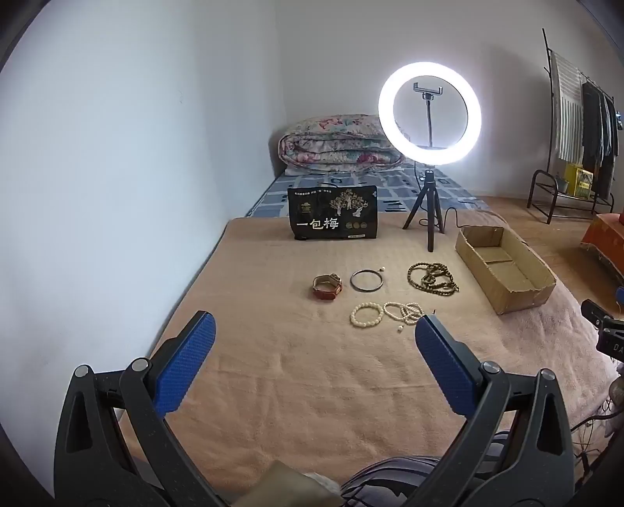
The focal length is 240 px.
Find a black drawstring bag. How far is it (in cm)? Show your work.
Location: (319, 211)
Edge pixels: (289, 213), (377, 211)
Size in pixels = √((377 - 289)² + (213 - 211)²) = 88 px
Real size ≈ 23.9 cm
Depth = focal length · real size / size in pixels = 240 · 23.9 / 88 = 65.2 cm
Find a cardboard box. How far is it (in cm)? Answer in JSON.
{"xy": [514, 279], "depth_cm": 42.2}
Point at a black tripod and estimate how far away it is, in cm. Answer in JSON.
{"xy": [429, 190], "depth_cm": 56.0}
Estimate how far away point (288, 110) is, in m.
1.557
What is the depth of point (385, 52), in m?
1.280
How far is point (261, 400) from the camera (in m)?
0.284
